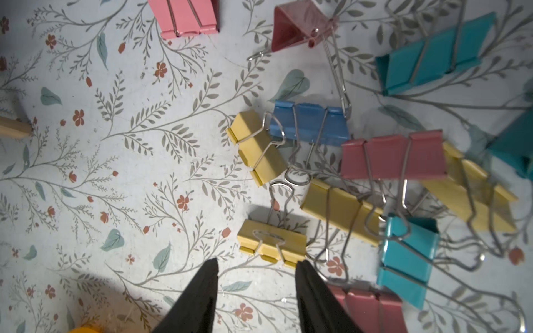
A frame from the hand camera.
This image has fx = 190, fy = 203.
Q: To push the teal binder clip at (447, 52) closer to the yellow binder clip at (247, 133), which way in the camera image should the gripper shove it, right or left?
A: Left
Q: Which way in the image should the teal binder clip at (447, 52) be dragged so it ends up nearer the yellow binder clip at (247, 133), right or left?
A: Left
